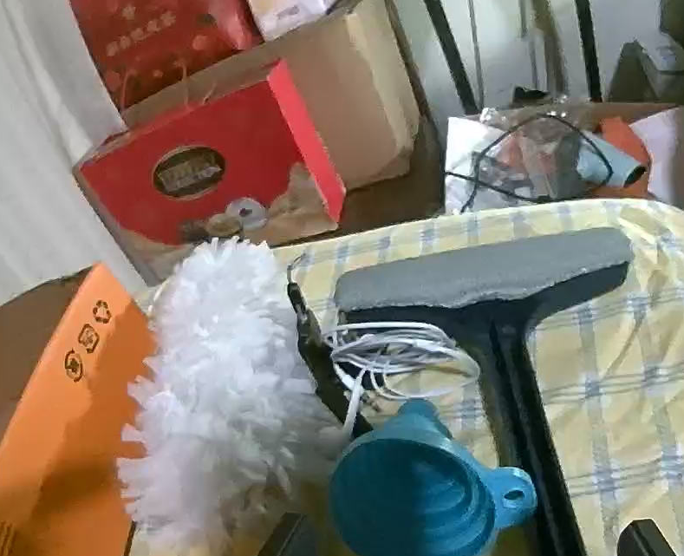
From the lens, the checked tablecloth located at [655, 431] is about 18.5 cm away.
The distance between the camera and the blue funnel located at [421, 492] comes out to 19.6 cm.
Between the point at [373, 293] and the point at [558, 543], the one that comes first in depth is the point at [558, 543].
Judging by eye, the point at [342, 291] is 26.0 cm from the camera.
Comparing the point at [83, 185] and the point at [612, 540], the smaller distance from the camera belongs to the point at [612, 540].
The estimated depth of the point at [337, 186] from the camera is 76.6 cm.
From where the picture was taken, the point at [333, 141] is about 74.9 cm away.
